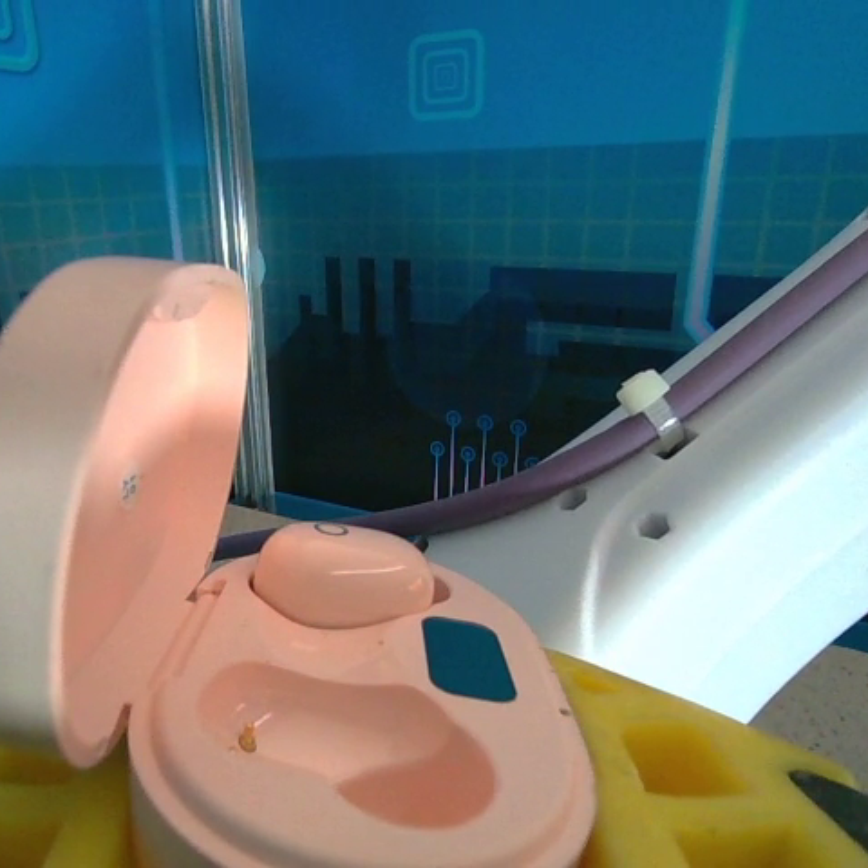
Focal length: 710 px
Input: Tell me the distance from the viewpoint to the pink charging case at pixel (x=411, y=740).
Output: 2.4 inches
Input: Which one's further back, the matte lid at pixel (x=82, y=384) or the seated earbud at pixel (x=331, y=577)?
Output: the seated earbud
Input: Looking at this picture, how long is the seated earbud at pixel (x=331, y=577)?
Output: 0.8 inches
